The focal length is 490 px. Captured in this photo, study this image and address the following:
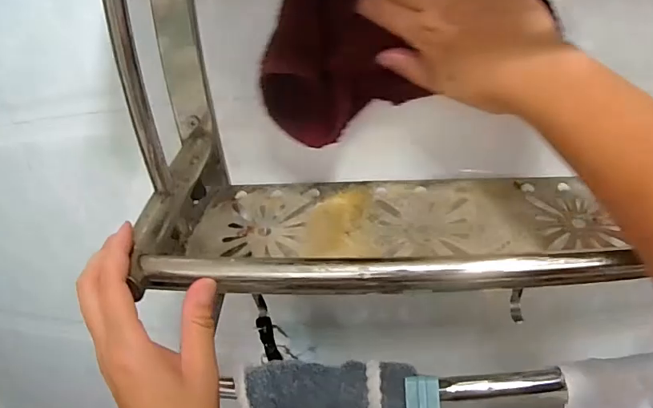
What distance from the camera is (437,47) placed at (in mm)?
273

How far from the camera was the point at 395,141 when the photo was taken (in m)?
0.368

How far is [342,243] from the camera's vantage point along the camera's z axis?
1.062 ft

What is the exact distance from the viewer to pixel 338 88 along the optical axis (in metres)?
0.301

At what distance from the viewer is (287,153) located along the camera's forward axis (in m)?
0.387

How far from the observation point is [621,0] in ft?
0.884

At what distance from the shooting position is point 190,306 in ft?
0.861

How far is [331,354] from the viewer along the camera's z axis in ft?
1.726

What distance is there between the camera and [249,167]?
0.402m

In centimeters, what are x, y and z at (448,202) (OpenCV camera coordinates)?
(8.5, -0.1, 33.9)

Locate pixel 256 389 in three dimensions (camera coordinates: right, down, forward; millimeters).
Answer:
(-57, 133, 343)

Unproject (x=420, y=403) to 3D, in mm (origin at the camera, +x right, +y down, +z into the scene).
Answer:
(58, 138, 316)
